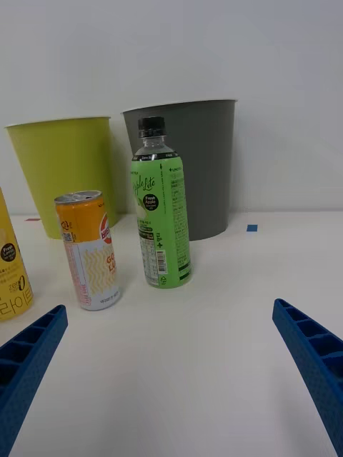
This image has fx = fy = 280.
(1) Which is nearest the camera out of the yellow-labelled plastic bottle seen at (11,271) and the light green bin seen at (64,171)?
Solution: The yellow-labelled plastic bottle.
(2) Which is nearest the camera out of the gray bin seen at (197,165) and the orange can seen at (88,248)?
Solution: The orange can.
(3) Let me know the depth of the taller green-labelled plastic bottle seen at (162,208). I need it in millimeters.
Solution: 323 millimeters.
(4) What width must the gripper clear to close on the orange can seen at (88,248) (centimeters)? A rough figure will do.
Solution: 5 centimeters.
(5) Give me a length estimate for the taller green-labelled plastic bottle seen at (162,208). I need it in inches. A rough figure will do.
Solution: 8 inches.
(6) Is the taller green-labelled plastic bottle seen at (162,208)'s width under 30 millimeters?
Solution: No.
